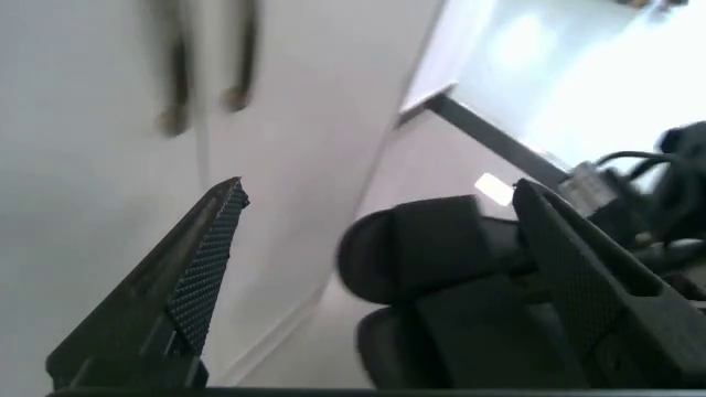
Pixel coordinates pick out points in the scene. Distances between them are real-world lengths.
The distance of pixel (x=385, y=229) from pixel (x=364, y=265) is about 0.037 m.
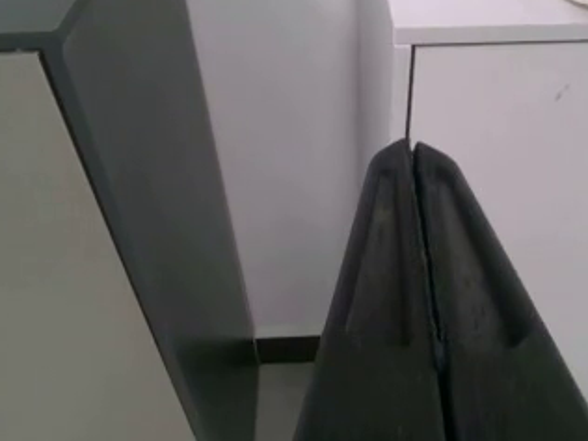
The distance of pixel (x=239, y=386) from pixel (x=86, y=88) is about 0.506 m.
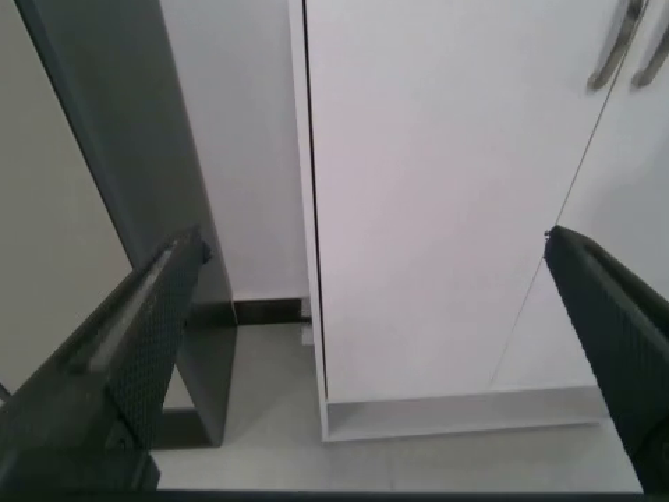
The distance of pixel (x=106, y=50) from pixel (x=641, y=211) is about 0.489 m.
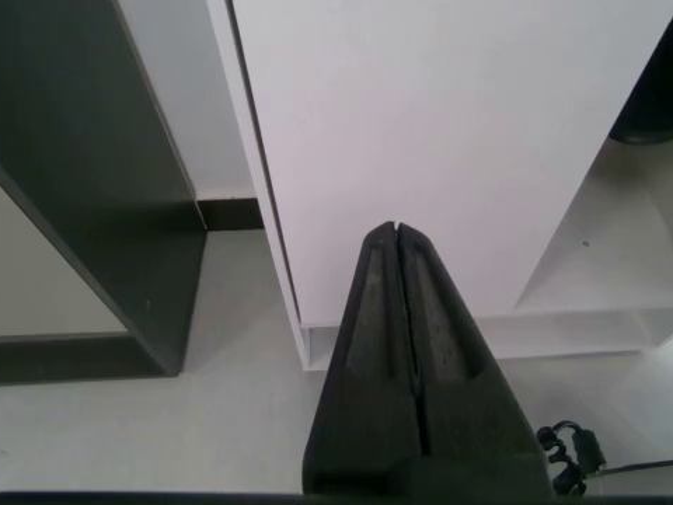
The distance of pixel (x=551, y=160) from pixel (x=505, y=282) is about 0.152 m.
